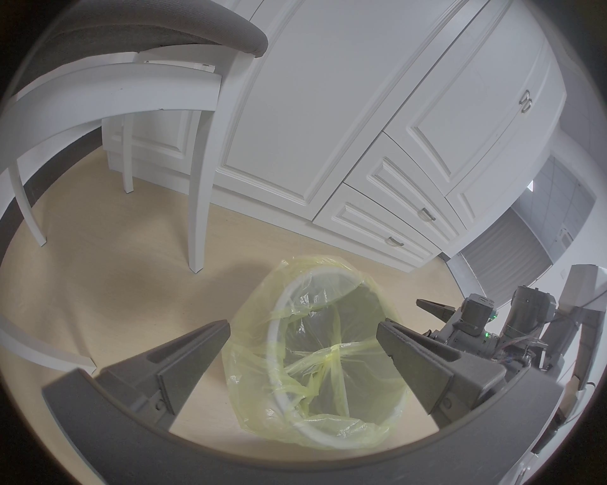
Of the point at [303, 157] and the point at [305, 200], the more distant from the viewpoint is the point at [305, 200].
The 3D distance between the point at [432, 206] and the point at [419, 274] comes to 29 inches.
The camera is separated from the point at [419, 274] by 41 inches.
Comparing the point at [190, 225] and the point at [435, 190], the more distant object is the point at [435, 190].
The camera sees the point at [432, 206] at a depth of 21 inches.
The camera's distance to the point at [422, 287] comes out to 38 inches.
